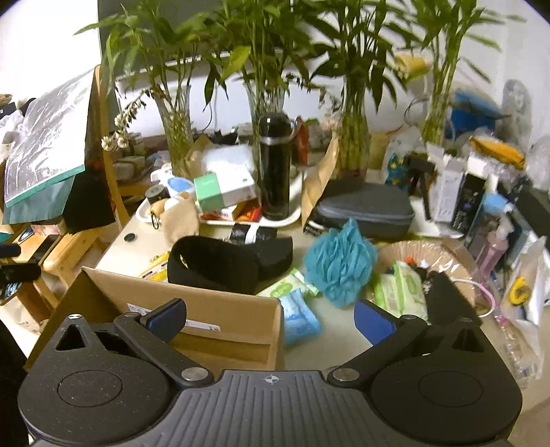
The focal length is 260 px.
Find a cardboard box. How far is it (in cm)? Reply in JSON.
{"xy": [243, 336], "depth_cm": 27.2}
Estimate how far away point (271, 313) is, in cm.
24.1
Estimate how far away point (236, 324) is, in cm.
26.1
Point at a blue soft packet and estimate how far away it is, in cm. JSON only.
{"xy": [302, 325], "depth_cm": 36.9}
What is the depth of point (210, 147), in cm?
72.6
